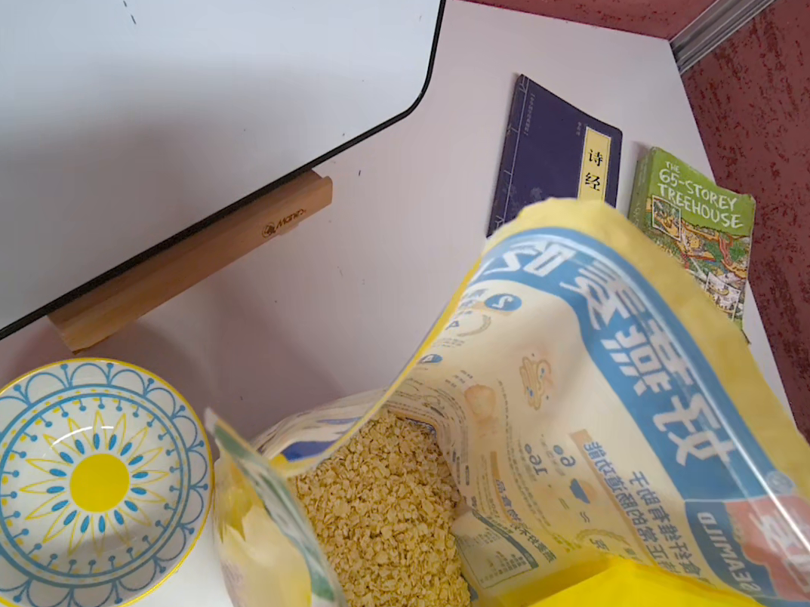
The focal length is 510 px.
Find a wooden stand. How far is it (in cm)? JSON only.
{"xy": [108, 308], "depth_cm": 27.6}
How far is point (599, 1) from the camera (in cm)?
59.4
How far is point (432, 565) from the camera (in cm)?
31.6
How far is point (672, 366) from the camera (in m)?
0.14
